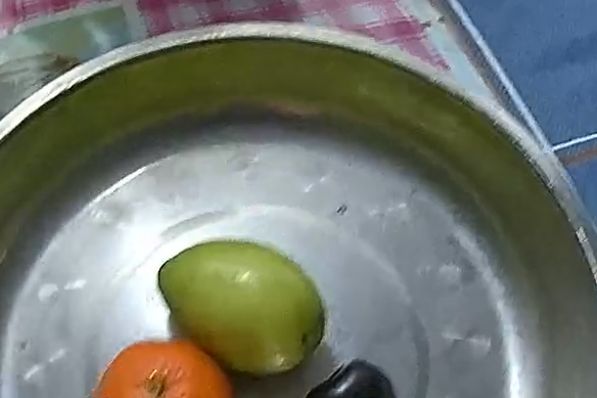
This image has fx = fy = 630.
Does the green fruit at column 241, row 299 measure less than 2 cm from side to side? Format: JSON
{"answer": false}
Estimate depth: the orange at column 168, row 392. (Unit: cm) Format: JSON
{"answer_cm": 16.7}
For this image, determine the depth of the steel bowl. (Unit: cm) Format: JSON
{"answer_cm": 21.5}
